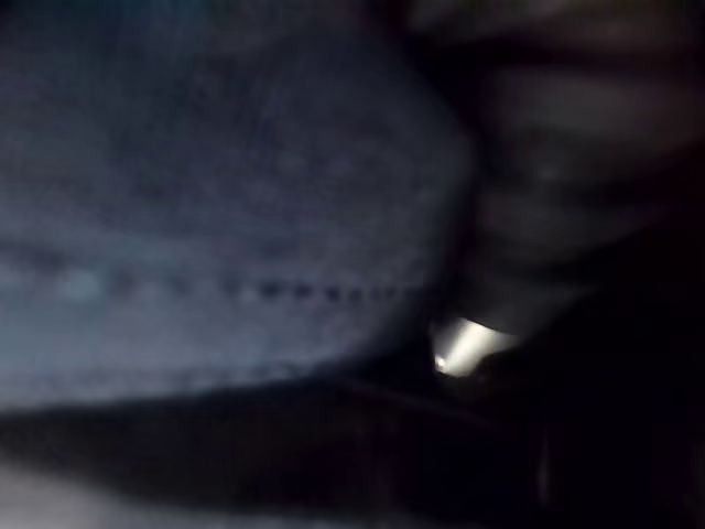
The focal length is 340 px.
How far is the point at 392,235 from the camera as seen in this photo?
6.2 centimetres

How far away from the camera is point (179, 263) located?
52mm

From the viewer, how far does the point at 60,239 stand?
47 millimetres

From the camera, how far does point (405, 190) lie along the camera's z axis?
63 millimetres

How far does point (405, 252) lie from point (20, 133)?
0.06m

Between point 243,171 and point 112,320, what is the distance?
0.03 m

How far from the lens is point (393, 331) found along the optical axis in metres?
0.06

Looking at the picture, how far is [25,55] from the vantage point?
46mm

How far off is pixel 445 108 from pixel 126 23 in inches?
2.03

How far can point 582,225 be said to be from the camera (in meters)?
0.07

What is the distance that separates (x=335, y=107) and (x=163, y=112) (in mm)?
27

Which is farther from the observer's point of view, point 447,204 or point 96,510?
point 447,204

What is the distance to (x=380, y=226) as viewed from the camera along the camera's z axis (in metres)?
0.06

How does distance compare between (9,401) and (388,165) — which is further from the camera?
(388,165)

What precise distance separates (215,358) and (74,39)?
50 mm

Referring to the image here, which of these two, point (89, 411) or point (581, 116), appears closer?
point (89, 411)

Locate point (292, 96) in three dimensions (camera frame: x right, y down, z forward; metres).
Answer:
(-0.011, -0.031, 0.057)

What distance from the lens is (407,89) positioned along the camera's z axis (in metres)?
0.06

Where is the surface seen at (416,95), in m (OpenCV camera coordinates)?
(0.010, -0.034, 0.061)

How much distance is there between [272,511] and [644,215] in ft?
0.27

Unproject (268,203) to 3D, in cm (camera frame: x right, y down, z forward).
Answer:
(-1.5, -1.4, 5.7)
